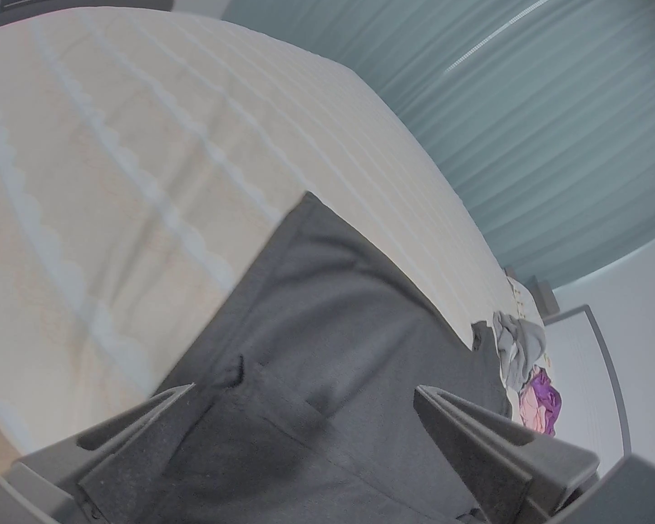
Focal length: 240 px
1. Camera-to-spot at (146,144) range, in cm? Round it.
14
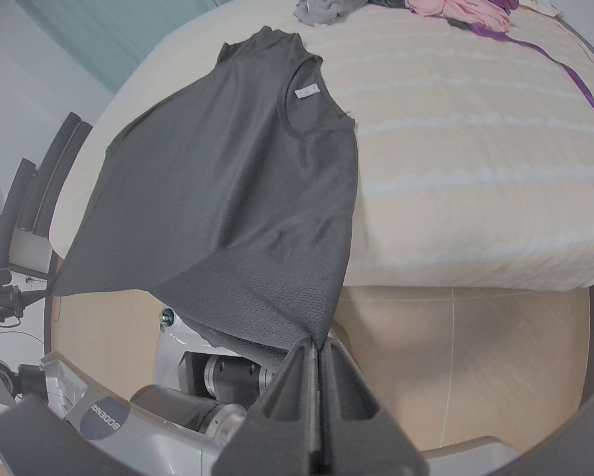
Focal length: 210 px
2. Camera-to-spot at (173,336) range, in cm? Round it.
41
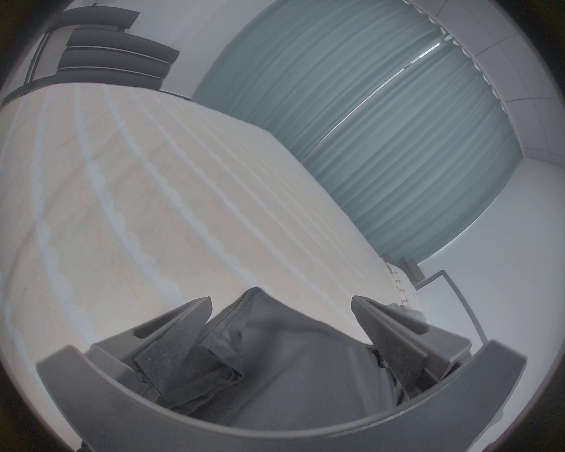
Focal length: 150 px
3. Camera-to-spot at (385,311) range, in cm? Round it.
6
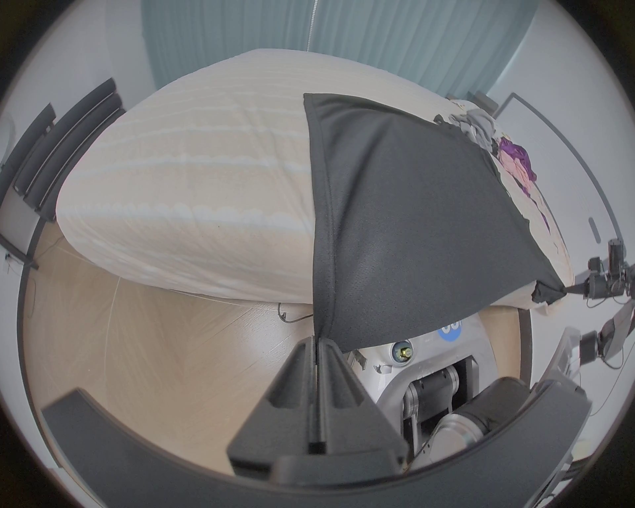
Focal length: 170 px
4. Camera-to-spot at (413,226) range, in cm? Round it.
18
